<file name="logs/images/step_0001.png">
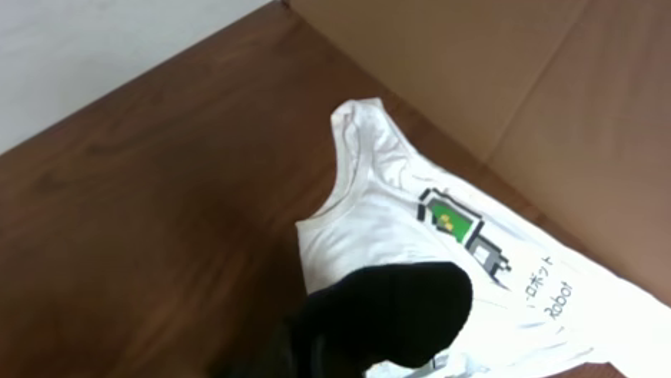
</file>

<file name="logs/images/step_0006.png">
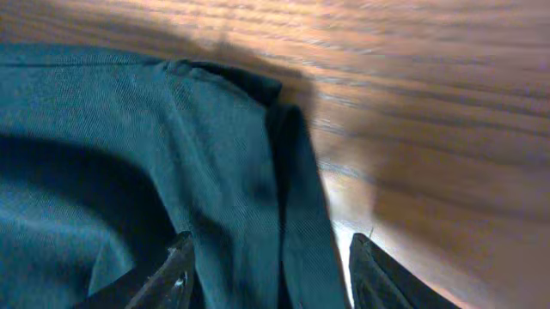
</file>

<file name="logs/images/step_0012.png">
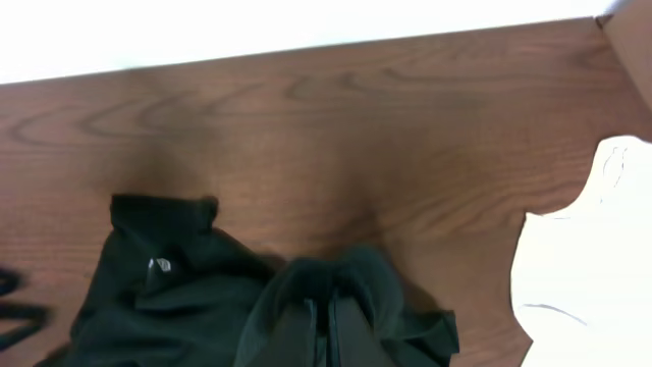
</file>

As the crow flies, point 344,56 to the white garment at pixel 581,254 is 17.7 in.
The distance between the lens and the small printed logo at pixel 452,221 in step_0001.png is 23.0 in.
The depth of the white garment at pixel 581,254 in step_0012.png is 16.5 in.
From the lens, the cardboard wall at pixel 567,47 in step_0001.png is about 18.4 in away.
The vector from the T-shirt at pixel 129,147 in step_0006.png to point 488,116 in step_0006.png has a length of 6.7 in.
